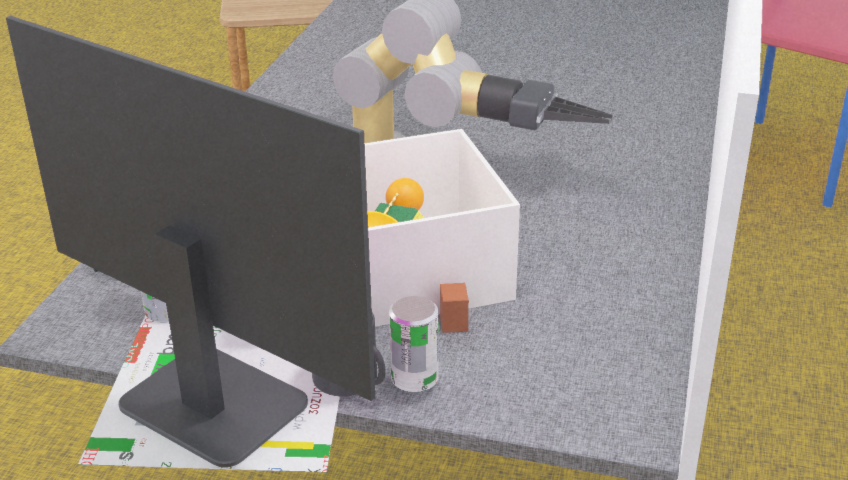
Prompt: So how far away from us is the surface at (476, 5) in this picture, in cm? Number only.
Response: 280

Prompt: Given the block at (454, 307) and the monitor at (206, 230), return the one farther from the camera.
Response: block

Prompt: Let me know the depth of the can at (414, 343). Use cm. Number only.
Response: 147

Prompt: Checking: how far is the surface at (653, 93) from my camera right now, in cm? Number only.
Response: 234

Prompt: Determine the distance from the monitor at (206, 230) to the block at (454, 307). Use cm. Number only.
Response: 43

